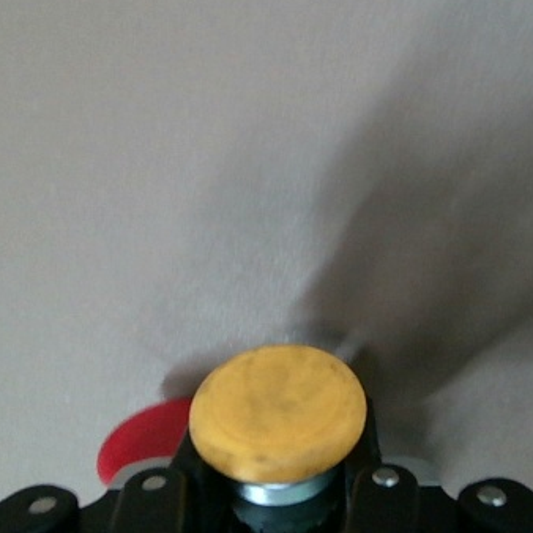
Question: How wide does the hand have to open to take the yellow-capped button in cm? Round it.
Answer: around 4 centimeters

Question: Please report the distance between the lens and the yellow-capped button. (in cm) Round it.
Answer: around 12 centimeters

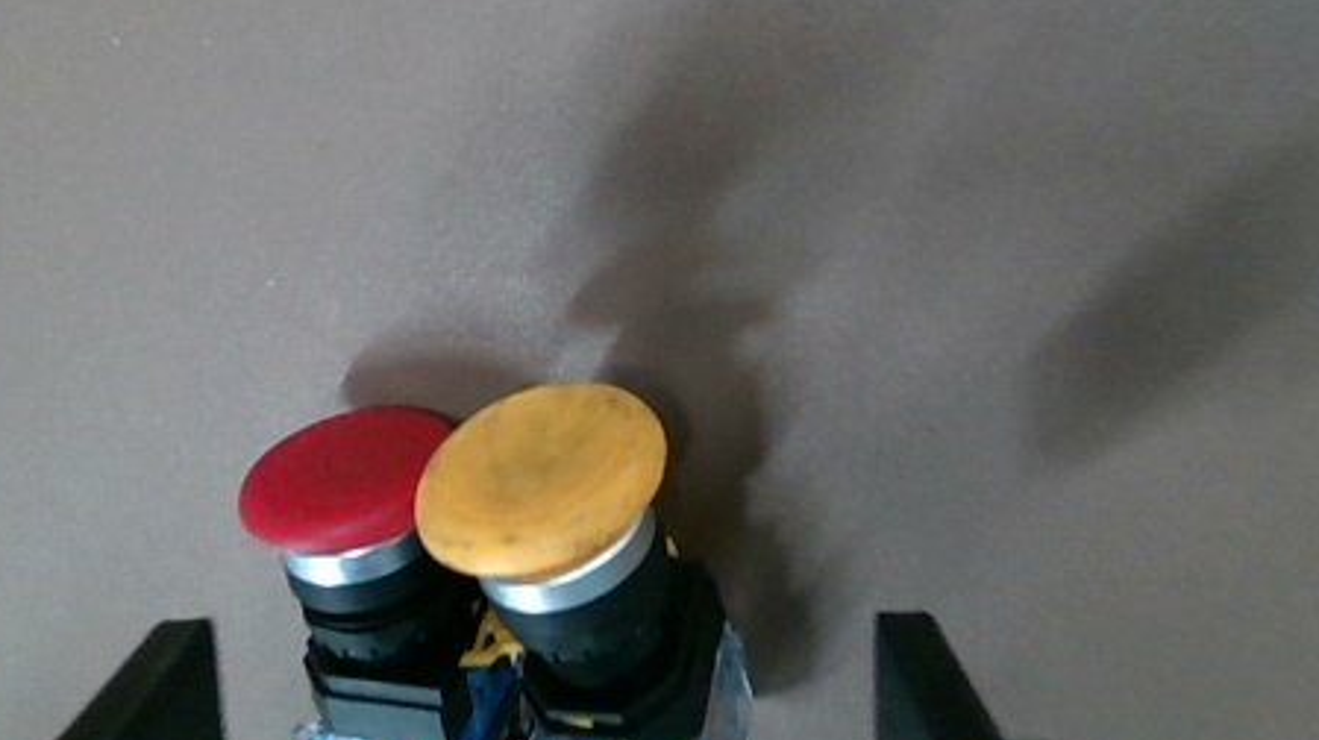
Question: Please report the distance between the lens and the yellow-capped button. (in cm) Round it.
Answer: around 17 centimeters

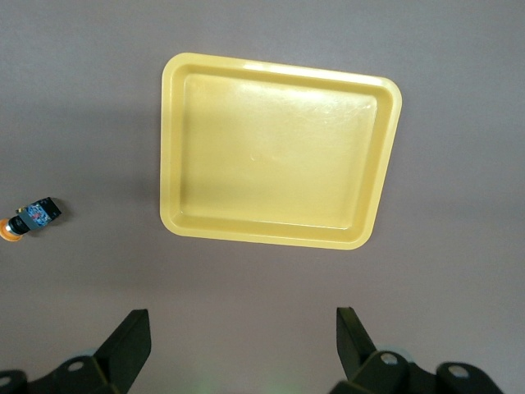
Question: Please report the distance between the lens and the yellow tray. (in cm) Round it.
Answer: around 49 centimeters

